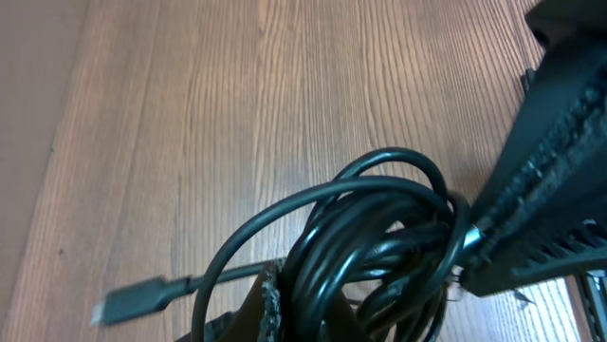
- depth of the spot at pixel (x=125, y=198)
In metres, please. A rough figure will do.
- 0.47 m
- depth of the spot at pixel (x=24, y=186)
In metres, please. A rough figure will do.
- 0.48 m
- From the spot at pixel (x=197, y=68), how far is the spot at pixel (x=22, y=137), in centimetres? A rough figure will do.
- 30 cm
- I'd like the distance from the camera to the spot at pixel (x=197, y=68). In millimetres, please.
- 520 mm
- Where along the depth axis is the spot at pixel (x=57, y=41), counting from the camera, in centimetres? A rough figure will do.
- 56 cm
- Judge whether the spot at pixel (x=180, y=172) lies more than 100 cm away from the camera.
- nope
